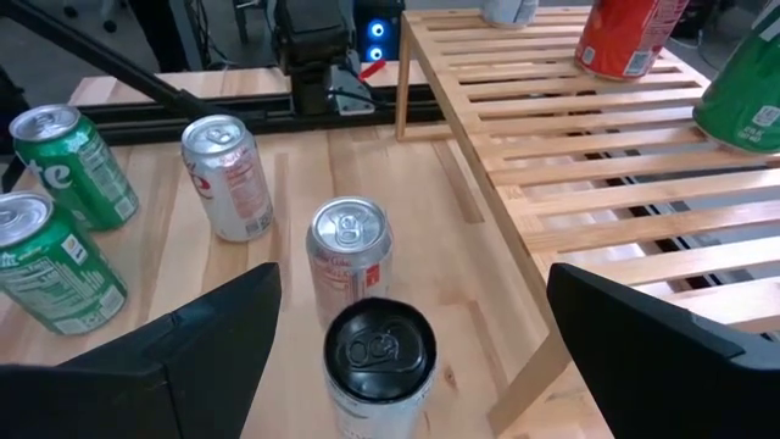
If a curtain were drawn across the photo starting from the left edge, would the red can at [629, 26] be hidden before the centre is? -> No.
In a nearest-first ordering of the black-topped can at [380, 340] and the red can at [629, 26] by distance from the camera, would placing the red can at [629, 26] second be wrong or correct? -> Correct.
Switching sharp focus from the red can at [629, 26] to the black-topped can at [380, 340], should the focus distance move farther or nearer? -> Nearer.
Which side of the frame, left or right, would you cut away to lose the black-topped can at [380, 340] while keeping the red can at [629, 26]? -> Left.
If the robot exchanged the positions of the silver can at [221, 156] and the black-topped can at [380, 340], would the silver can at [221, 156] appear on the left or right of the black-topped can at [380, 340]? -> Right.
Suppose you stand behind the camera facing the same way. Which shoulder, right or left, is the silver can at [221, 156] farther from? -> Right.
